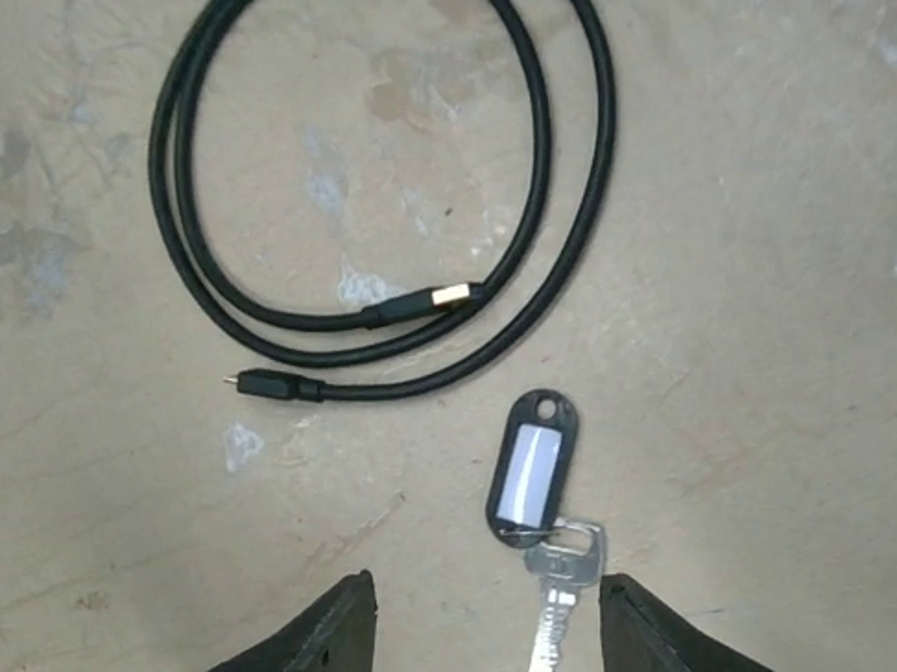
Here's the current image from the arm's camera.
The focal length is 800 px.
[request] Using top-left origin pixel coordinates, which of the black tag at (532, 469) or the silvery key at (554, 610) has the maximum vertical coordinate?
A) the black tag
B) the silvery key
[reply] B)
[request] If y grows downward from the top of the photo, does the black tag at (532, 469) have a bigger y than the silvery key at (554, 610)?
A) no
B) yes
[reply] A)
